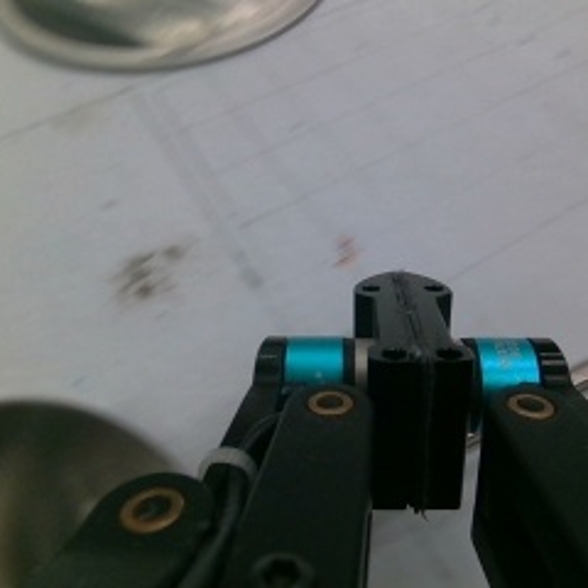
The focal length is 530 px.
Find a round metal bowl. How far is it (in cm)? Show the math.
Pixel: (131, 35)
Opposite edges: (8, 35), (273, 35)
Size in pixels = 273 − 8 = 265 px
True size ≈ 10.1 cm
Distance from the camera = focal length × true size / size in pixels = 530 × 10.1 / 265 = 20.2 cm
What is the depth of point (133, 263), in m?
0.141
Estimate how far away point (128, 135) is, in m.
0.169
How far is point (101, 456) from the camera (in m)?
0.114
